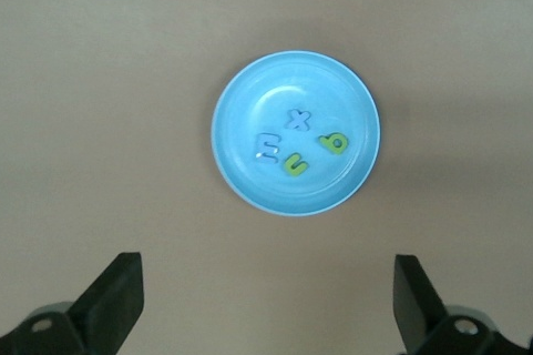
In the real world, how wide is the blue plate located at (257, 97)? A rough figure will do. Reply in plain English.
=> The blue plate located at (257, 97) is roughly 20cm across.
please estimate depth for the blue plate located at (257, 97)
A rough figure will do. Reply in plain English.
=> From the lens, the blue plate located at (257, 97) is about 53cm away.
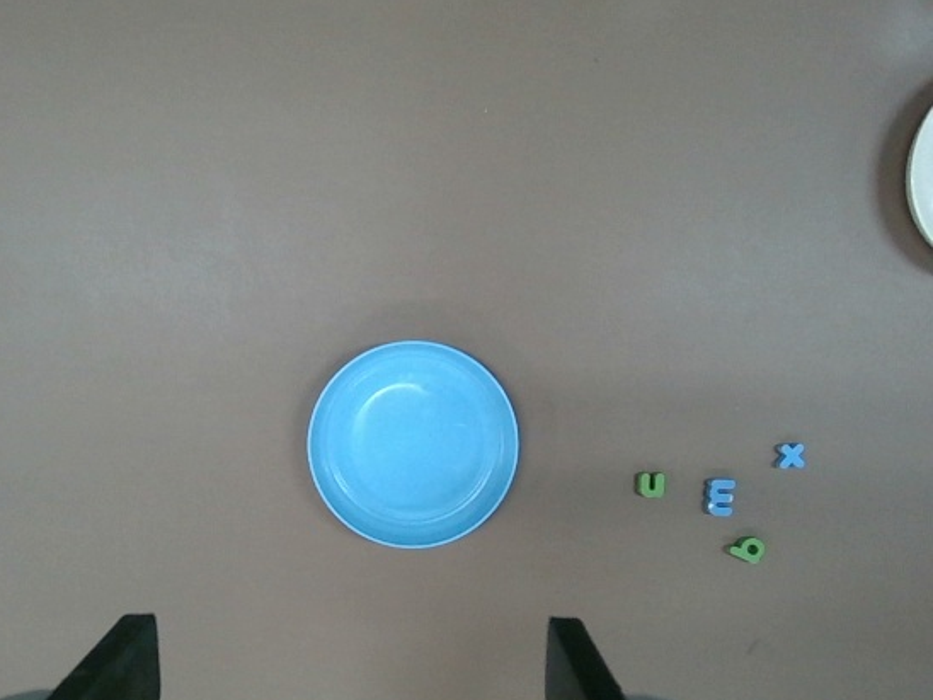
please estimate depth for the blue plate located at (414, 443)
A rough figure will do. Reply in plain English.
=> From the lens, the blue plate located at (414, 443) is about 65cm away.
